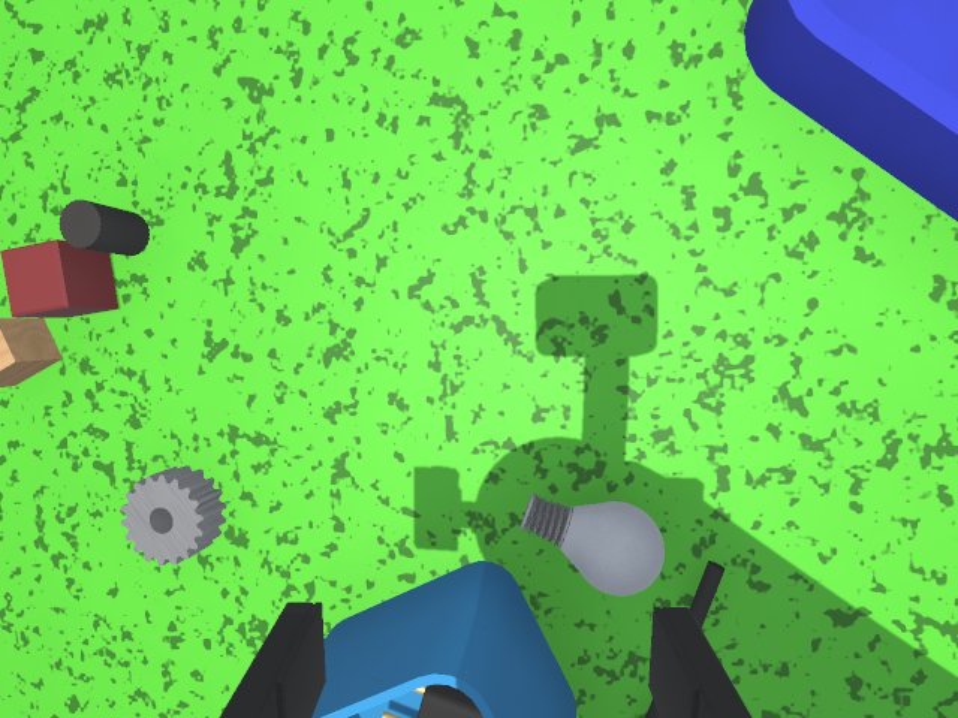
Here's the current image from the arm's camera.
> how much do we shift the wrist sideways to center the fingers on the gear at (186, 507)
Maybe 13.4 centimetres left.
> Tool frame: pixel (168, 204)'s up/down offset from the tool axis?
A correction of 10.3 centimetres up.
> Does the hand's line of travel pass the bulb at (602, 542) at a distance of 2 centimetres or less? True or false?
false
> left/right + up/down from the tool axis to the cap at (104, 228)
Correction is 16.3 centimetres left and 9.1 centimetres up.
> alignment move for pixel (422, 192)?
Just 2.8 centimetres left and 10.6 centimetres up.
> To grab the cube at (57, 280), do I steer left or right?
My answer: left.
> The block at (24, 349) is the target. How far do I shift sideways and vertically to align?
I'd say 21.4 centimetres left and 3.7 centimetres up.
